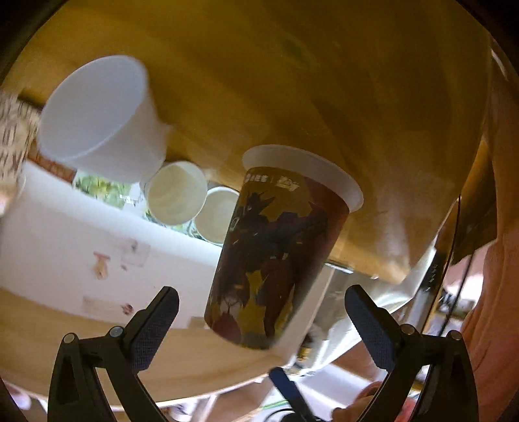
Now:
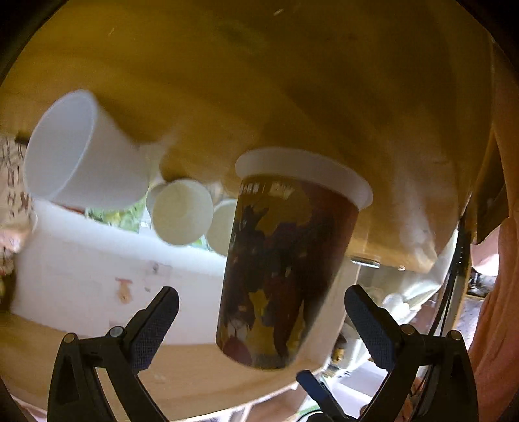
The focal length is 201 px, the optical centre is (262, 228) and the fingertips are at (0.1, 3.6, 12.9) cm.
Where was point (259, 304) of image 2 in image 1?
[254, 284]
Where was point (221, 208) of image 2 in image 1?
[210, 194]
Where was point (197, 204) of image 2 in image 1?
[191, 188]
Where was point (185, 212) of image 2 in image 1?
[179, 193]
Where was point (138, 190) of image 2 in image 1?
[150, 167]
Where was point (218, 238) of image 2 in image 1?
[207, 222]
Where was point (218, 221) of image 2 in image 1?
[207, 206]
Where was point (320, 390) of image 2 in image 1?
[290, 387]
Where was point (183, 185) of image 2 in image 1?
[182, 167]
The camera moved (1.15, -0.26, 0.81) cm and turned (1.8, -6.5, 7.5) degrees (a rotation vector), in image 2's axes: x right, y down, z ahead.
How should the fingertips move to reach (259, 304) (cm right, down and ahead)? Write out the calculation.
Same point in image 1: (254, 284)
Lens distortion: small
Corrected for the turn = (254, 284) rotated by (-1.8, 6.5, -7.5) degrees = (285, 290)
Shift in x = 285 - 259 = 26 px
Pixels from centre = 285 - 262 = 23 px
Depth = (focal length * move right - pixels from centre * move ahead) / shift = (201 * 1.15 - 23 * 0.81) / 26 = (231.15 - 18.63) / 26 = 212.52 / 26 = 8.2 cm
Right of the camera = (x - centre x) * depth / focal length = (259 - 262) * 8.2 / 201 = -0.1 cm
Down from the camera = (y - centre y) * depth / focal length = (304 - 228) * 8.2 / 201 = 3.1 cm
From the fingertips = (right, down, depth) - fingertips = (-0.1, 3.1, 8.2) - (0.1, 3.6, 12.9) = (-0.2, -0.5, -4.7) cm
Between the fingers? maybe
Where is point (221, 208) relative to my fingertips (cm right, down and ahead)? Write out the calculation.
Same point in image 1: (210, 194)
Lens distortion: small
Corrected for the turn = (210, 194) rotated by (-1.8, 6.5, -7.5) degrees = (230, 207)
Shift in x = 230 - 221 = 9 px, too small to triangulate
Depth ≈ 22.7 cm
Right of the camera ≈ -4.8 cm
Down from the camera ≈ -2.3 cm
From the fingertips = (right, down, depth) - fingertips = (-4.8, -2.3, 22.7) - (0.1, 3.6, 12.9) = (-4.9, -5.9, 9.8) cm
Between the fingers? no
